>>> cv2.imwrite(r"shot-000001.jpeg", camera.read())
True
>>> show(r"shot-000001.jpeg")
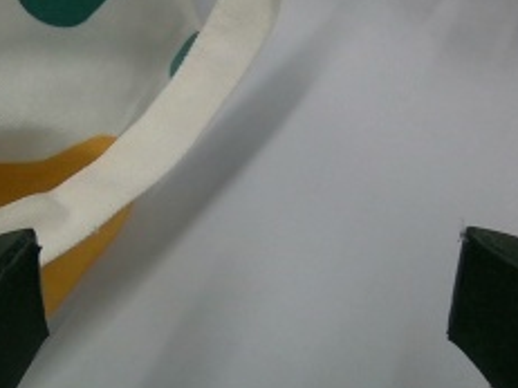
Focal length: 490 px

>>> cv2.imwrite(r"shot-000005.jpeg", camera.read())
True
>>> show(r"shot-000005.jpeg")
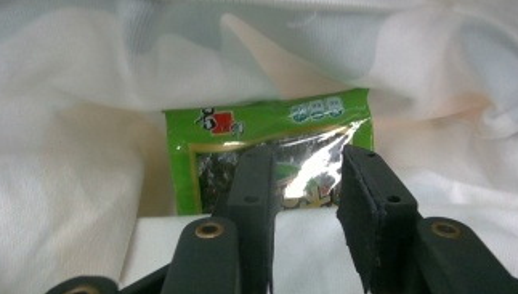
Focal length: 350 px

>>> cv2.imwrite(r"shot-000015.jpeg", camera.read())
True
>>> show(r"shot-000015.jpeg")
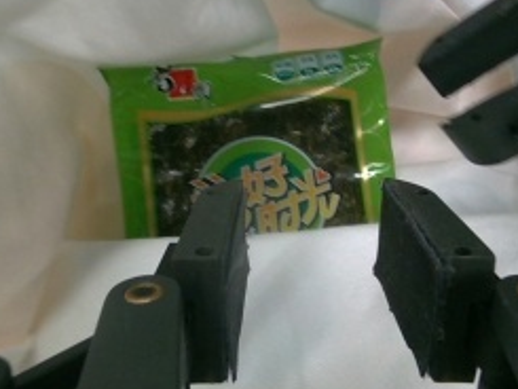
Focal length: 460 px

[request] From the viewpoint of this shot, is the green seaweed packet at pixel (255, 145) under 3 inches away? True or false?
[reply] false
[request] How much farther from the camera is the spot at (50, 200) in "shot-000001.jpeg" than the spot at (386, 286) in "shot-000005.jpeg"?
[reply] 2.8 inches
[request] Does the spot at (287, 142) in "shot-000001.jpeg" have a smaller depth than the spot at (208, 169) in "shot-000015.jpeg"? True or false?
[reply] false
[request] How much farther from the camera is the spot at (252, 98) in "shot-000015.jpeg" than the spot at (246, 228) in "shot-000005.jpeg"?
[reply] 3.9 inches
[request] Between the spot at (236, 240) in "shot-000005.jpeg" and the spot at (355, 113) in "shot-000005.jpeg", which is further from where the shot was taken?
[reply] the spot at (355, 113) in "shot-000005.jpeg"
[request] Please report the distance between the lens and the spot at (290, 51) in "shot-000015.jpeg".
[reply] approximately 7.2 inches
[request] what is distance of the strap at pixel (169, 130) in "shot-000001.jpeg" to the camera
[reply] approximately 6.9 inches
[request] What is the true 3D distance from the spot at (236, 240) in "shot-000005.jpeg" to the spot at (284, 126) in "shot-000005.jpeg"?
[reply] approximately 5.0 inches
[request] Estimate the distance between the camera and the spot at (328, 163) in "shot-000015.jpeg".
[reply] approximately 7.1 inches
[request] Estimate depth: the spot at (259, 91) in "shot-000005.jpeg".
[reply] approximately 7.0 inches
